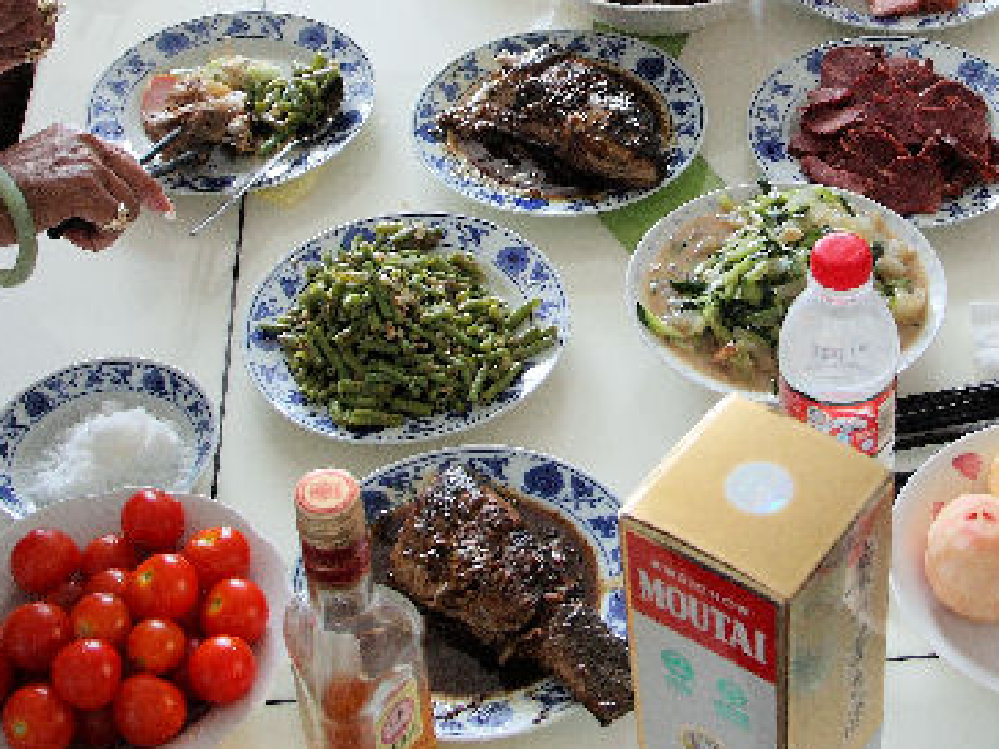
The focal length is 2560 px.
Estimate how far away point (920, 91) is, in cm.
177.6
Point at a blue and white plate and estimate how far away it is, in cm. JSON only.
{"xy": [456, 234], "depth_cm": 166.8}
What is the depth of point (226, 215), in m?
1.722
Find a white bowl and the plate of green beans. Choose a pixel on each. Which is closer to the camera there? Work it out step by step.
White bowl: pixel (1, 593), depth ≈ 141.7 cm
Plate of green beans: pixel (404, 327), depth ≈ 157.0 cm
Depths: 141.7 < 157.0
Answer: white bowl
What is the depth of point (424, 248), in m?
1.657
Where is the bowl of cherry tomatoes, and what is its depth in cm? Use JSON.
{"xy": [108, 640], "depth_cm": 137.4}
